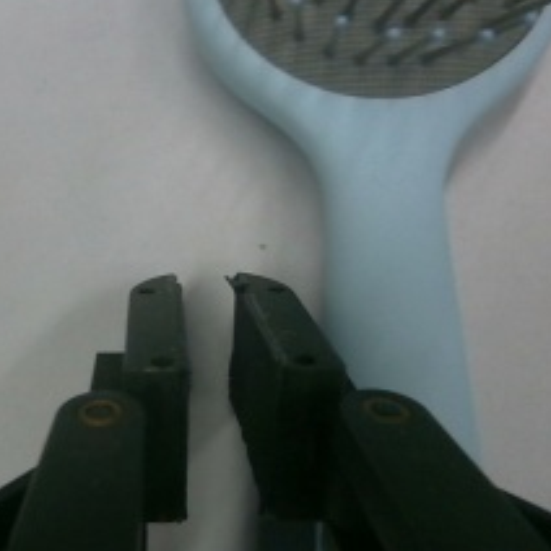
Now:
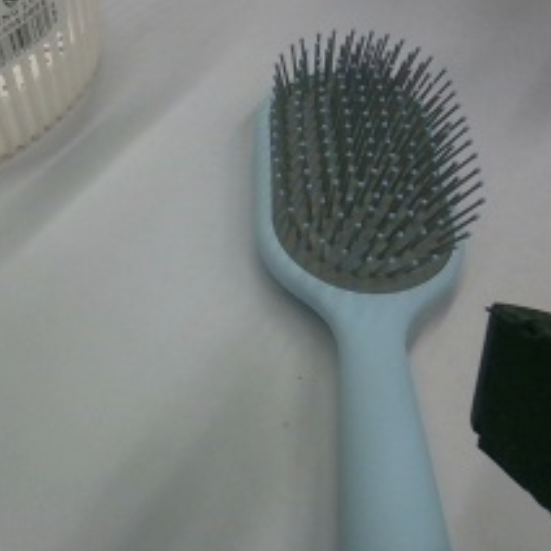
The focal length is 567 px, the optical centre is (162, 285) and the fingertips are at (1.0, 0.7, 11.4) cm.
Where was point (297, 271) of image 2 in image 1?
[254, 63]
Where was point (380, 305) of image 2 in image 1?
[404, 117]
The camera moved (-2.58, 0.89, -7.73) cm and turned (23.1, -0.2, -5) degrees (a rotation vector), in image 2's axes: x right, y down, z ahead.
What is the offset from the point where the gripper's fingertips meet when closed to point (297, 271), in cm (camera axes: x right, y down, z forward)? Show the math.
Same point in image 1: (254, 63)
Lens distortion: small
Without the rotation = (254, 63) rotated by (-23.1, 0.2, 5) degrees = (258, 310)
Parallax in x = 258 − 297 = -39 px
Pixels from centre = 258 − 162 = 96 px
Depth = (focal length × move right − pixels from centre × move ahead) ÷ parallax = (567 × (-2.58) − 96 × (-7.73)) ÷ (-39) = (-1462.86 − (-742.08)) ÷ (-39) = -720.78 ÷ (-39) = 18.5 cm
Right of the camera = (x − centre x) × depth ÷ focal length = (297 − 162) × 18.5 ÷ 567 = 4.4 cm
Down from the camera = (y − centre y) × depth ÷ focal length = (271 − 285) × 18.5 ÷ 567 = -0.5 cm
From the fingertips = (right, down, depth) − fingertips = (4.4, -0.5, 18.5) − (1.0, 0.7, 11.4) = (3.4, -1.2, 7.1) cm
Between the fingers? no
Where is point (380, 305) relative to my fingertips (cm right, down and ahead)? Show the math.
Same point in image 1: (404, 117)
Lens distortion: small
Without the rotation = (404, 117) rotated by (-23.1, 0.2, 5) degrees = (403, 371)
Parallax in y = 371 − 305 = 66 px
Pixels from centre = 371 − 285 = 86 px
Depth = (focal length × move down − pixels from centre × move ahead) ÷ parallax = (567 × 0.89 − 86 × (-7.73)) ÷ 66 = (504.63 − (-664.78)) ÷ 66 = 1169.41 ÷ 66 = 17.7 cm
Right of the camera = (x − centre x) × depth ÷ focal length = (380 − 162) × 17.7 ÷ 567 = 6.8 cm
Down from the camera = (y − centre y) × depth ÷ focal length = (305 − 285) × 17.7 ÷ 567 = 0.6 cm
From the fingertips = (right, down, depth) − fingertips = (6.8, 0.6, 17.7) − (1.0, 0.7, 11.4) = (5.8, -0.1, 6.3) cm
Between the fingers? no
